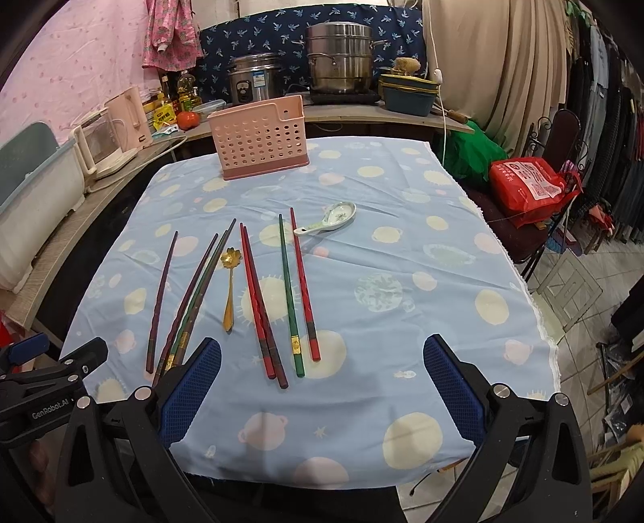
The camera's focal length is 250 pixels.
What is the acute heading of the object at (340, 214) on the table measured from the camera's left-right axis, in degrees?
About 46 degrees
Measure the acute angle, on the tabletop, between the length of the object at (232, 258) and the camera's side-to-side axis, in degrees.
About 83 degrees
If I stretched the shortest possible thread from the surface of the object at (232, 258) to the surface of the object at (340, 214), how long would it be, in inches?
About 3.0 in
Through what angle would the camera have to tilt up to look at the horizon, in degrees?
About 46 degrees
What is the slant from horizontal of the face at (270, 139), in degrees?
About 89 degrees
